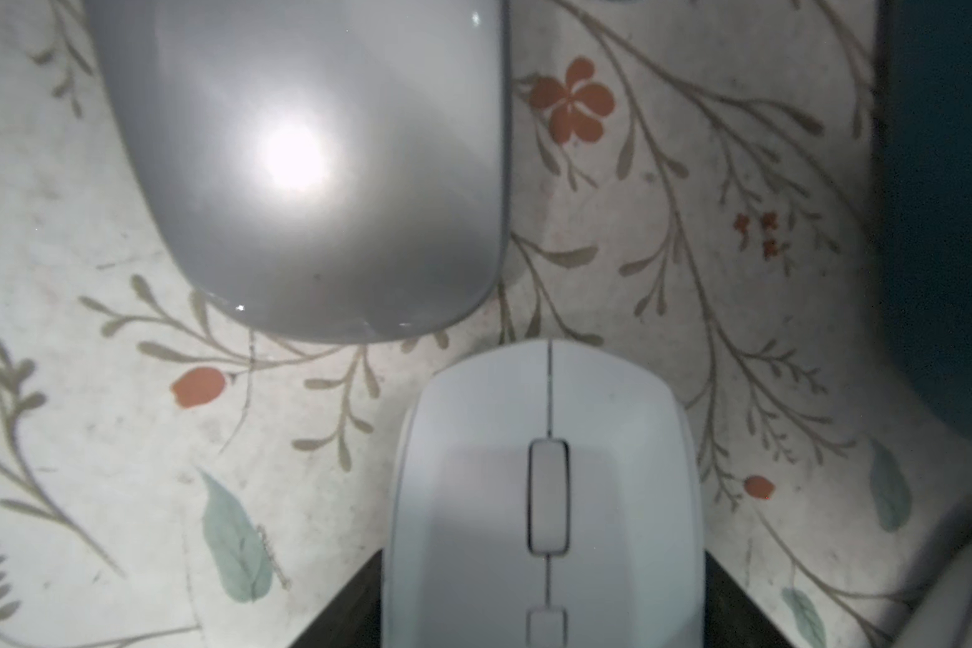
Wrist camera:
> Gripper needs to face the silver mouse at (x=303, y=160). What's the shift across and up/down?
left 36 mm, then up 82 mm
